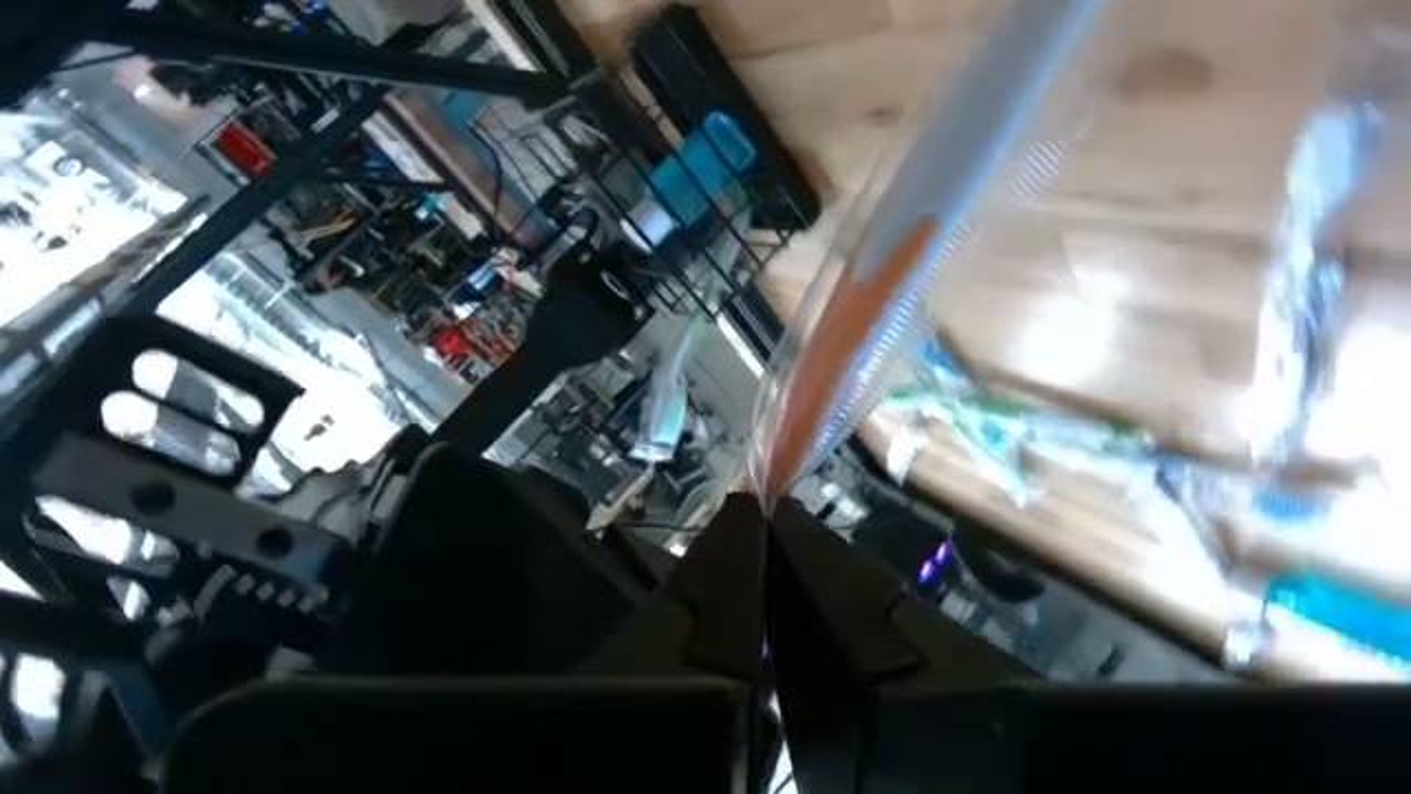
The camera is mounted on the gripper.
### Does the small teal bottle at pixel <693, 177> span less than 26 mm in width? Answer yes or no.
no

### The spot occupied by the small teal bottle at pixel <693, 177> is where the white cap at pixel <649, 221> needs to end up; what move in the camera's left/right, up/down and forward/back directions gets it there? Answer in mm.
right: 26 mm, up: 24 mm and back: 8 mm

